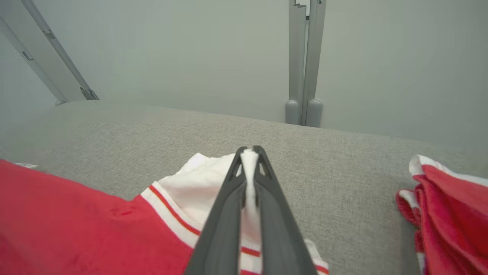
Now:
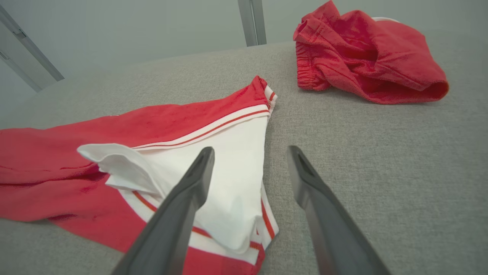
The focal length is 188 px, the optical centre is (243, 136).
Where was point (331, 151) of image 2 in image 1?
out of view
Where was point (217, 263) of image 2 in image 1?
out of view
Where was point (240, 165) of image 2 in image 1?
out of view
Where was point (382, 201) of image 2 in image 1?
out of view
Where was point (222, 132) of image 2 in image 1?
out of view
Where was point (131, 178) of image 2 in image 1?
out of view
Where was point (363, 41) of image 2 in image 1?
out of view
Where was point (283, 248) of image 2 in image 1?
out of view
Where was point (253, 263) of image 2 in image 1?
out of view
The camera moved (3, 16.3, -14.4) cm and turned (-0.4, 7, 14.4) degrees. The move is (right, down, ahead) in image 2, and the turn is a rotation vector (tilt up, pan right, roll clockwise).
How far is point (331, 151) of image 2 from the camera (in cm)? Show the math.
Same point in image 1: out of view, so can't triangulate
Estimated depth ≈ 16.1 cm
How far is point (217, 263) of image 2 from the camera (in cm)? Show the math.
Same point in image 1: out of view, so can't triangulate
Estimated depth ≈ 12.2 cm
